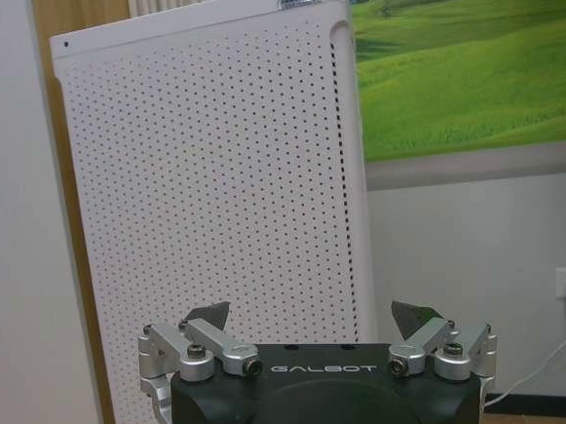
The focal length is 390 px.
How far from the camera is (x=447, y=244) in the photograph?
1.085 meters

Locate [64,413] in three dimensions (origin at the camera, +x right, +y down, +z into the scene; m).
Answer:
(-0.499, 0.462, 0.870)

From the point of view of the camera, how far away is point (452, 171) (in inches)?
41.68

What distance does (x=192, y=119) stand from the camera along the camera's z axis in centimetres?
67.5

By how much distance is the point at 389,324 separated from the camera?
1.145 meters

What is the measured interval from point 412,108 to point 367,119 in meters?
0.125

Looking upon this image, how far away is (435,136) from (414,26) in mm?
302

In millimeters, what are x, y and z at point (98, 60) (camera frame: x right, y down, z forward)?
(-334, -274, 708)

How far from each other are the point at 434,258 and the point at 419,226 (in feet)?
0.343

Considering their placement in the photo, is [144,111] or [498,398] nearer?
[144,111]

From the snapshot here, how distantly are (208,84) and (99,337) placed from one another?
0.597 meters

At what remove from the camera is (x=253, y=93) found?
0.643 meters

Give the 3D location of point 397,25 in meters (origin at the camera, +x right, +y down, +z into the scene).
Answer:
(0.314, -0.508, 1.051)

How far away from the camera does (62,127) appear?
808 mm

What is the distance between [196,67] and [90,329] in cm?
59.8

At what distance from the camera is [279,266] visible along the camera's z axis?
2.190 ft

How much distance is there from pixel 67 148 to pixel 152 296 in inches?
14.35

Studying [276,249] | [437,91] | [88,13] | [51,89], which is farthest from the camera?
[437,91]

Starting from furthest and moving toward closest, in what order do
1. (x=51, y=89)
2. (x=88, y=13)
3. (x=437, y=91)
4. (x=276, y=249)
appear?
(x=437, y=91)
(x=88, y=13)
(x=51, y=89)
(x=276, y=249)

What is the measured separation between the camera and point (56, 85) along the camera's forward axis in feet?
2.644

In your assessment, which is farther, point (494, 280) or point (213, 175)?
point (494, 280)

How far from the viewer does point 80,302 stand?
82.3cm

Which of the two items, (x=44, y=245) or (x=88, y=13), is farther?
(x=88, y=13)
